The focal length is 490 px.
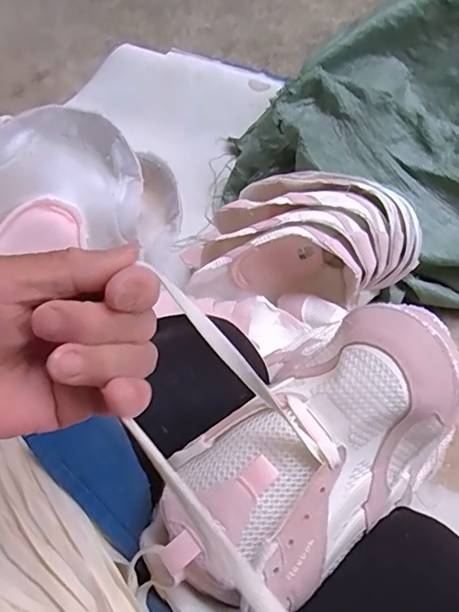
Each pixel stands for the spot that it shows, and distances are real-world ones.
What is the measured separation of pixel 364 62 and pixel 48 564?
90.3 centimetres

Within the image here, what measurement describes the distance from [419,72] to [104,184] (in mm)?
718

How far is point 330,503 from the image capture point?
291 millimetres

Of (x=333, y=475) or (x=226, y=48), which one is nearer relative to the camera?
(x=333, y=475)

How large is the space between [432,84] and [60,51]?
96.4cm

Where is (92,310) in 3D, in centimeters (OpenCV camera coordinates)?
(-5.4, 0.2, 19.4)

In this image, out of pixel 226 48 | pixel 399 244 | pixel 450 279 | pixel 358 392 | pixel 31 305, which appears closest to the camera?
pixel 31 305

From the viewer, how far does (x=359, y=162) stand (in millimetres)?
829

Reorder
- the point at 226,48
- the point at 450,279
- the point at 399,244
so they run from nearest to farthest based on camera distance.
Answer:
the point at 399,244 < the point at 450,279 < the point at 226,48

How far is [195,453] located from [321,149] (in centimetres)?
62.3

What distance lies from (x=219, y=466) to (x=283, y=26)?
1.26m

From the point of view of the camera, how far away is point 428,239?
81.2 centimetres

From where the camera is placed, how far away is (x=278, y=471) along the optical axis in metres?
0.29

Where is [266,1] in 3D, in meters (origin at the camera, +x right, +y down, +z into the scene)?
(0.096, -0.800, 1.290)

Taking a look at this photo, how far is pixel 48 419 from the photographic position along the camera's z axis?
0.21 metres

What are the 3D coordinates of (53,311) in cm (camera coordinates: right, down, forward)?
(-6.9, 0.2, 19.2)

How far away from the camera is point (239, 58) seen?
1.22 m

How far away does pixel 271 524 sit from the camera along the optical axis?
0.28m

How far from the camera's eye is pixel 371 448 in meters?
0.30

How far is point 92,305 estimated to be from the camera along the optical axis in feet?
0.64

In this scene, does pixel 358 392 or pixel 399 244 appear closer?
pixel 358 392

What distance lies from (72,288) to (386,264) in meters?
0.54

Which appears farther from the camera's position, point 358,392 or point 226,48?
point 226,48
